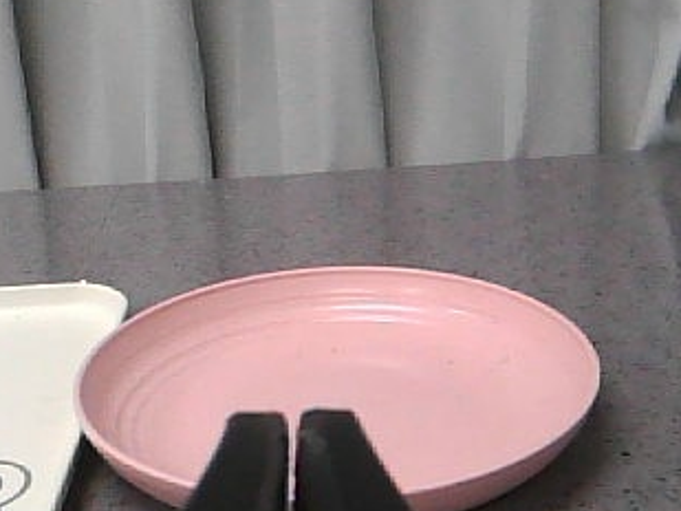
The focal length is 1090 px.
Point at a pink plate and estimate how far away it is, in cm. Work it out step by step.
Position in the image: (468, 379)
Edges: (83, 373), (589, 404)
Apparent size = sqrt((589 - 83)**2 + (404 - 373)**2) = 507 px
Physical size ~ 18.9 cm
Distance from the camera = focal length * physical size / apparent size = 1090 * 18.9 / 507 = 40.6 cm
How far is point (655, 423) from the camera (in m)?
0.414
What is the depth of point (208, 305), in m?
0.492
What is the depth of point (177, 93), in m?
0.777
